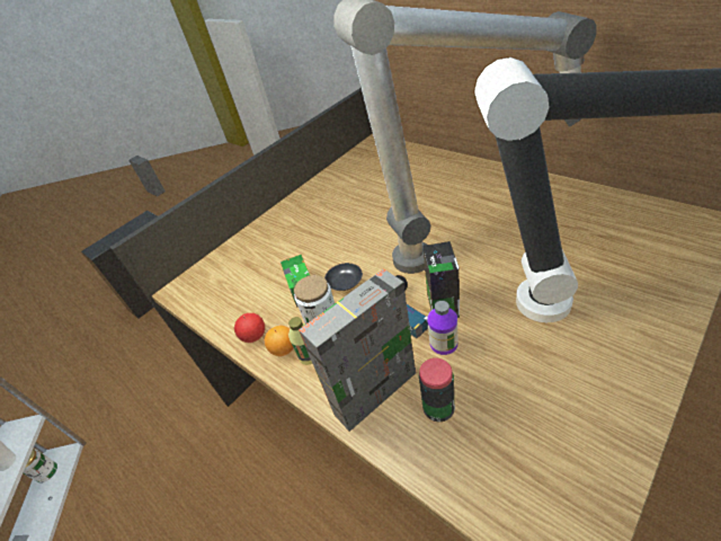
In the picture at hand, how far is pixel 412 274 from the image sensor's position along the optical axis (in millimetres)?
1201

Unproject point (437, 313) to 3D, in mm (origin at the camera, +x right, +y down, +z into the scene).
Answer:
(165, 93, 931)

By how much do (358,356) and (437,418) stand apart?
0.733 ft

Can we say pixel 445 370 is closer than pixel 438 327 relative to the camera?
Yes

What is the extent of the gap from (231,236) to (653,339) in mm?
1224

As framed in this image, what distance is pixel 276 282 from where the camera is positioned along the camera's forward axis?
127.0 centimetres

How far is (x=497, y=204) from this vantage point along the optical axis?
1.36m

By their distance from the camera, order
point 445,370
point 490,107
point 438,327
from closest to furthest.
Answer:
point 490,107
point 445,370
point 438,327

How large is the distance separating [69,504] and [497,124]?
188.2cm

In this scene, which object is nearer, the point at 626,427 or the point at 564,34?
the point at 626,427

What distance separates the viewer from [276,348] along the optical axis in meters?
1.03

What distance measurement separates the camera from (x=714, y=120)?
41.96 inches

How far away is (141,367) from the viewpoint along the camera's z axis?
1.98 m

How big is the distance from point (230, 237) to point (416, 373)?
2.706ft

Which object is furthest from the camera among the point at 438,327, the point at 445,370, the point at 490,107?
the point at 438,327

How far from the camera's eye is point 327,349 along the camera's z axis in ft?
2.37

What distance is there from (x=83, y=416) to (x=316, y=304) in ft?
4.73

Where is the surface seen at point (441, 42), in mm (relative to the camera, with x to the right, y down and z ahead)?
(161, -456, 869)

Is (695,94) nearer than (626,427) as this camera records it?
Yes

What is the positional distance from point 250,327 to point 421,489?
0.54 meters

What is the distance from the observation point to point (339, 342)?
28.86 inches

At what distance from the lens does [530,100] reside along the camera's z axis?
0.67 m

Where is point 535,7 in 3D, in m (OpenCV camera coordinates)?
(0.469, -0.705, 1.164)
